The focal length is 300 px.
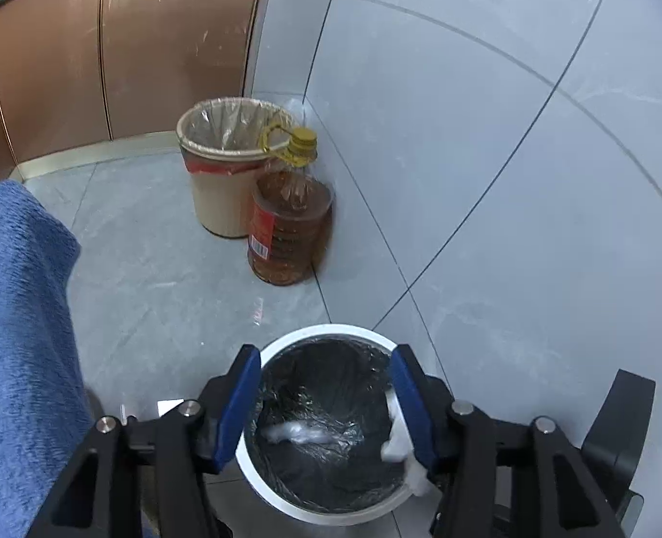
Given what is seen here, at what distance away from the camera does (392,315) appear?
432mm

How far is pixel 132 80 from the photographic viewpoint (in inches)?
23.50

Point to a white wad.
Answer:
(403, 454)

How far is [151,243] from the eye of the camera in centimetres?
66.0

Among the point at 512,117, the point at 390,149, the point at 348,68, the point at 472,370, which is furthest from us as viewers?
the point at 348,68

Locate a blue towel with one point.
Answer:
(7, 334)

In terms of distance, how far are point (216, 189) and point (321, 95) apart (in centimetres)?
31.3

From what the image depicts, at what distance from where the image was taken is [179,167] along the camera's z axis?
0.835m

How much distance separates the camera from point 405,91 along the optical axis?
33.2cm

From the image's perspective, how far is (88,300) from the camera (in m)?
0.523

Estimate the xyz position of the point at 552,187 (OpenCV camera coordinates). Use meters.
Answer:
(0.176, -0.065, 0.181)

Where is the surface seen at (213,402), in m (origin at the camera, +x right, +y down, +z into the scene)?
(-0.036, 0.041, 0.080)

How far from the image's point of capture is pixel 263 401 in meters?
0.343

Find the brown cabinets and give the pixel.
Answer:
[112,44]

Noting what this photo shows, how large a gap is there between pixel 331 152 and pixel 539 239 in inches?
18.38

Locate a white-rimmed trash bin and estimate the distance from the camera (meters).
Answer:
(253, 479), 0.235 meters

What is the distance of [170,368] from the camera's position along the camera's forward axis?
0.514 metres

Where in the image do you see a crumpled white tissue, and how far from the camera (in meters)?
(296, 433), 0.428 meters

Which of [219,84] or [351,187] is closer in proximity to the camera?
[351,187]

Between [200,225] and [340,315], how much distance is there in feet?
1.442

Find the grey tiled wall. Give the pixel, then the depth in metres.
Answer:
(523, 140), 0.197 metres

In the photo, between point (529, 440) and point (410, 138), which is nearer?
point (529, 440)

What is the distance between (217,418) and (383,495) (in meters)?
0.313
